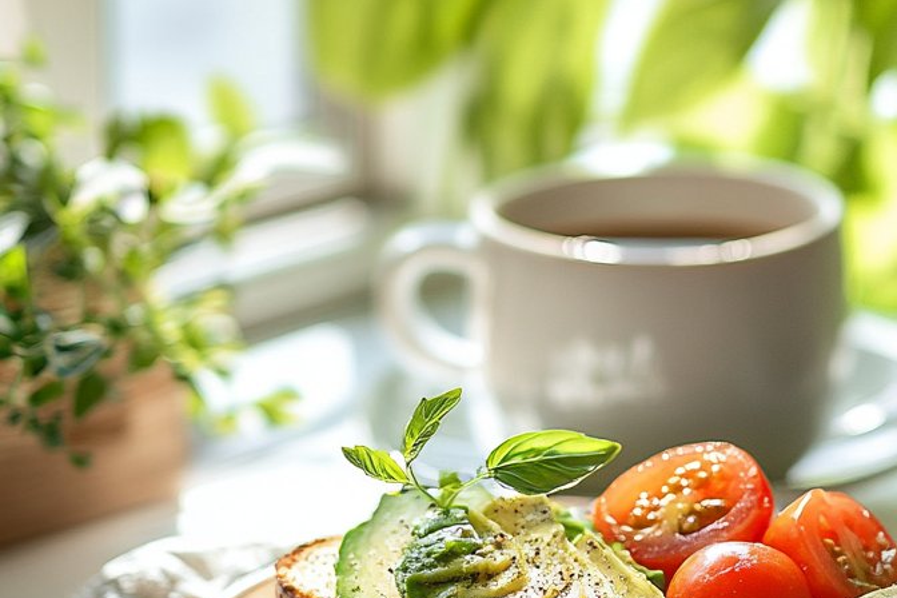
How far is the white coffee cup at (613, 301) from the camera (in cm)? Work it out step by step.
Opposite edges: (380, 307), (847, 307)
Actual size ≈ 17.5 cm
Apparent size = 847 - 380 = 467 px
Focal length ≈ 1880 px
Distance from the camera = focal length × actual size / apparent size = 1880 × 17.5 / 467 = 70.4 cm
